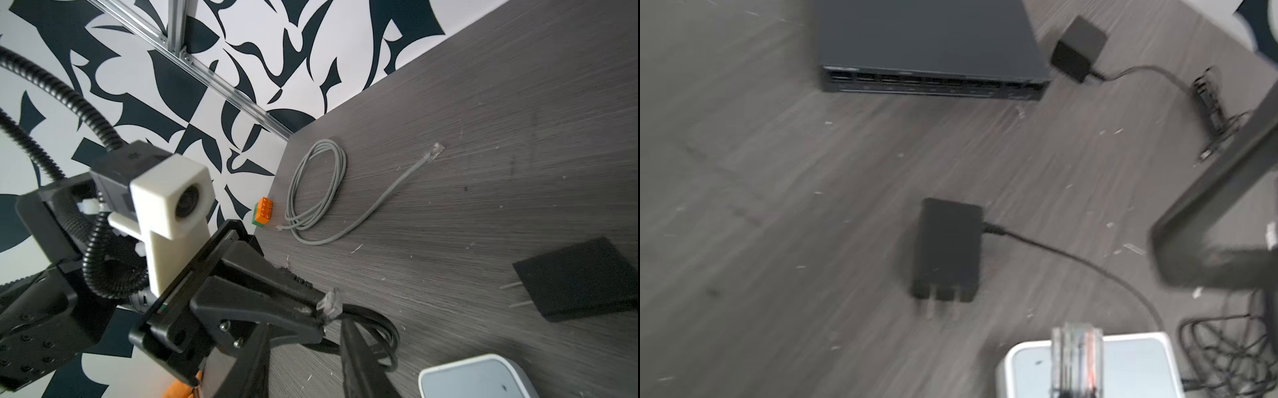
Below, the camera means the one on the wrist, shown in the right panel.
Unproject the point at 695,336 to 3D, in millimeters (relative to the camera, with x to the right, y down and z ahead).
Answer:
(-114, 60, 224)

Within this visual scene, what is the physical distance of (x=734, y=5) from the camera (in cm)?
33.8

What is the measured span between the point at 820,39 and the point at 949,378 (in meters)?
0.214

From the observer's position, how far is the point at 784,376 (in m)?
0.218

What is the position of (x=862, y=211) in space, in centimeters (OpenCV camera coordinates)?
(-5.3, 0.8, 26.9)

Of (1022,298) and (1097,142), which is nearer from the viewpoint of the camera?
(1022,298)

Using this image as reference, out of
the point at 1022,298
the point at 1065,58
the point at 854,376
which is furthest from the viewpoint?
the point at 1065,58

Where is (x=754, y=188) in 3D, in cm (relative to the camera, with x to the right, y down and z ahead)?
(-10.7, -0.4, 26.7)

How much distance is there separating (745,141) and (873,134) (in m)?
0.068

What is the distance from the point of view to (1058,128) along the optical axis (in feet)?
1.095

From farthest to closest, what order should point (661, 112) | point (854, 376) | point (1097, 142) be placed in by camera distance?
point (1097, 142), point (661, 112), point (854, 376)

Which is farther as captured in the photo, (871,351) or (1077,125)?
(1077,125)

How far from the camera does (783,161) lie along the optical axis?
28.0 centimetres

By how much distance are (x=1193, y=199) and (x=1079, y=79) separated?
300mm

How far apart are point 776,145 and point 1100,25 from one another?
321 mm

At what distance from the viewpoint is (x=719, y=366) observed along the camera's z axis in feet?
0.714

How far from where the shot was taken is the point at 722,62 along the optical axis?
311mm

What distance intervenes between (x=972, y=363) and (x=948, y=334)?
21 mm

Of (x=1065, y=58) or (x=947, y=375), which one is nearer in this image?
(x=947, y=375)

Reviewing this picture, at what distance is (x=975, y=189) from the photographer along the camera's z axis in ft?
0.952

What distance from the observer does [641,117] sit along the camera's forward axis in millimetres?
281

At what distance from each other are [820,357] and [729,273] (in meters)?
0.060

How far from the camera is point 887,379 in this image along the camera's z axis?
0.723ft
